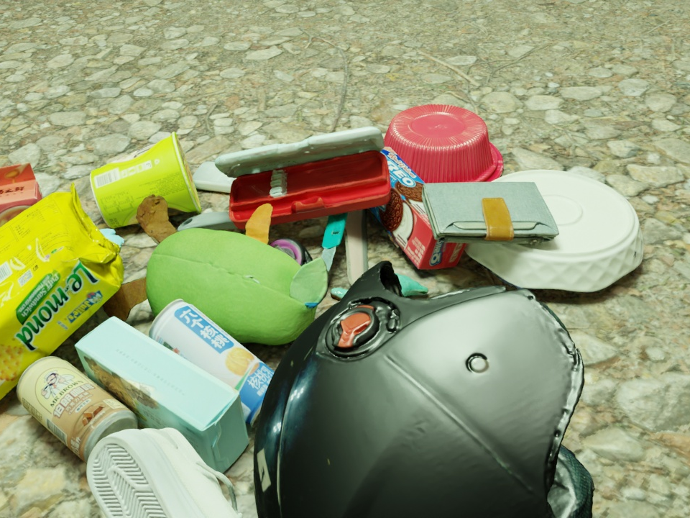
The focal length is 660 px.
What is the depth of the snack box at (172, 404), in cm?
61.2
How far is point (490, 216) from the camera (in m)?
0.713
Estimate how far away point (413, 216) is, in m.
0.796
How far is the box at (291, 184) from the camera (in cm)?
78.7
